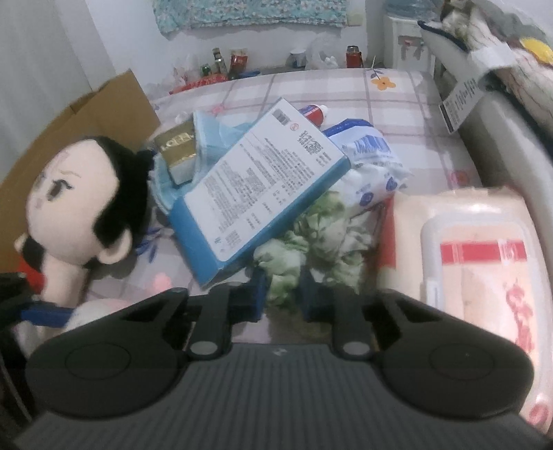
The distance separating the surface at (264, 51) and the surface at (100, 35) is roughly 99.9 cm.
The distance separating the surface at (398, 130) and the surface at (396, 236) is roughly 18.1 cm.
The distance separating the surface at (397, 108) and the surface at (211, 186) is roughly 25.6 cm.
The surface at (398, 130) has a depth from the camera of 26.9 cm.
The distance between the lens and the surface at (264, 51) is 134.5 cm.
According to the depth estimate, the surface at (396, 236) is 15.0 cm from the camera.
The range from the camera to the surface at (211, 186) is 20.6 cm.
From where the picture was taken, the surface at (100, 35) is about 85.0 cm away.
